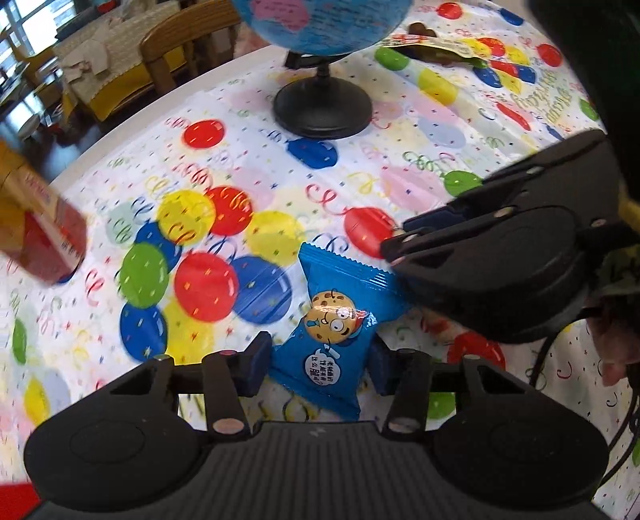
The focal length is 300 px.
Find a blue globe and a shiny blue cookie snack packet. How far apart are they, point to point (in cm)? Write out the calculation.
Blue globe: at (321, 27), depth ≈ 14.0 cm
Shiny blue cookie snack packet: at (321, 362), depth ≈ 13.8 cm
Offset across the image ≈ 19.2 cm
Depth offset = 14.0 − 13.8 = 0.2 cm
Distance = √(offset across the image² + depth offset²) = √(19.2² + 0.2²) = 19.2 cm
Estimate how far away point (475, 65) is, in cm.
30.2
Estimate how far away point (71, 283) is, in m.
0.191
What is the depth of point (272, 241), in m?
0.204
